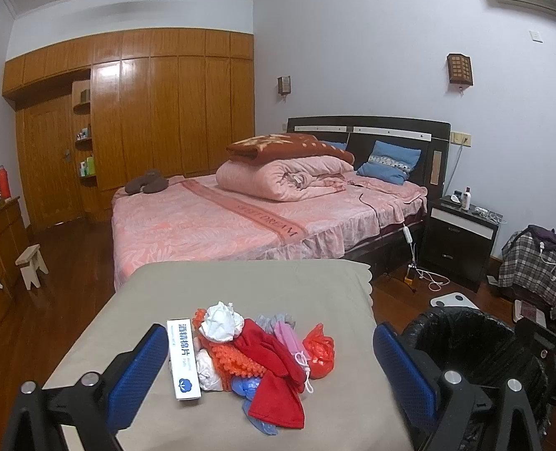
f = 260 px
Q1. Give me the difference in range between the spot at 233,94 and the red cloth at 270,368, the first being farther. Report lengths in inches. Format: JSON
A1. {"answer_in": 118.1}

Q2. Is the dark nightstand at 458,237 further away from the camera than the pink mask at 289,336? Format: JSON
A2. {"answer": true}

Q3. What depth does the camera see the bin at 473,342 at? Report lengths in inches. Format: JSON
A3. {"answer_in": 14.6}

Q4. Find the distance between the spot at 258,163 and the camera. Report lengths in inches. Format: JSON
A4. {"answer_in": 51.3}

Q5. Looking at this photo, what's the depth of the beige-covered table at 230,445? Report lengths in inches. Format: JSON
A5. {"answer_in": 8.2}

